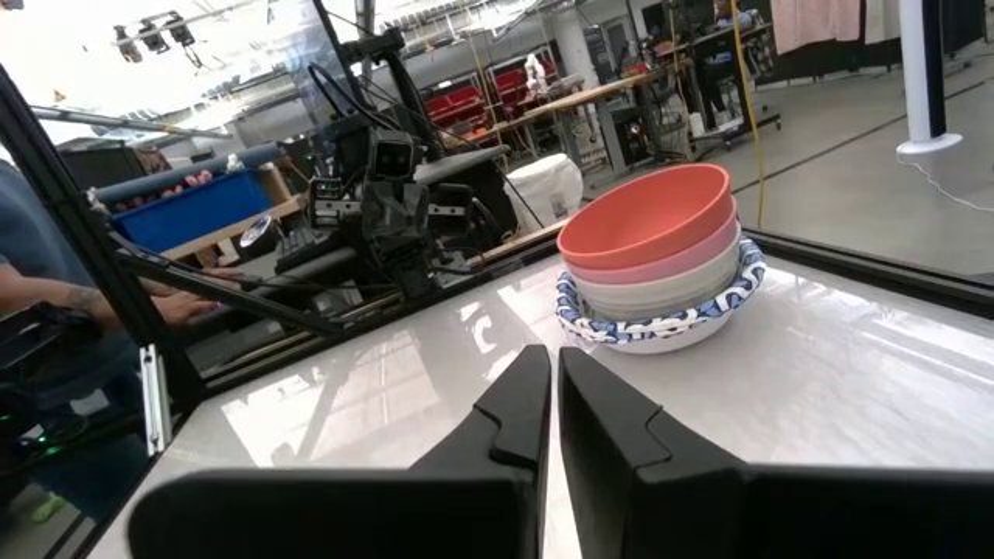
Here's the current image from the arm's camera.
How far is the blue-patterned scalloped bowl located at x=609, y=333 displaced sideways from the gripper fingers?
a: 3.1 inches to the left
b: 3.1 inches to the right
-> b
Is the smooth pink bowl located at x=702, y=253 at a distance of less than 5 inches from the tips of the gripper fingers?
a: Yes
b: No
-> b
Approach-axis distance from fingertips to the blue-patterned scalloped bowl located at x=609, y=333, please.
a: 3.9 inches
b: 6.6 inches
c: 18.5 inches
d: 11.0 inches
-> d
